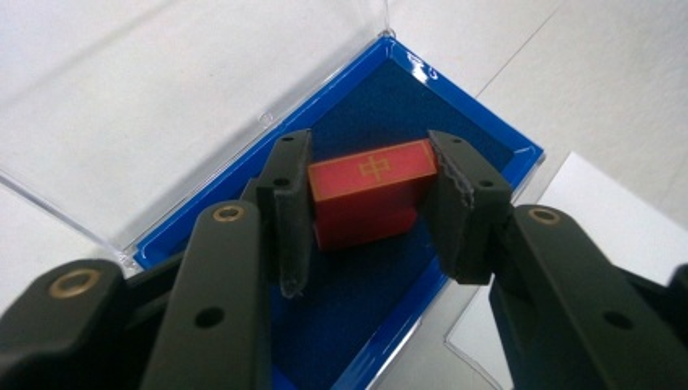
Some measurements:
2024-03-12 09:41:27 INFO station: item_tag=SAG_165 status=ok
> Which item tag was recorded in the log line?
SAG_165
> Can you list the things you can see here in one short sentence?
A dark gripper holds a small red box with a gold symbol over an open blue case with a clear lid, with a white sheet-like item to the right on a pale surface.
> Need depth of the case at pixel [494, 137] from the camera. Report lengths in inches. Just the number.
5.6
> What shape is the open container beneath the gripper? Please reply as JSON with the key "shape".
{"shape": "rectangular"}
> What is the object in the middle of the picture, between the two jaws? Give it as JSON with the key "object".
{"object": "small red box with a gold symbol on top"}
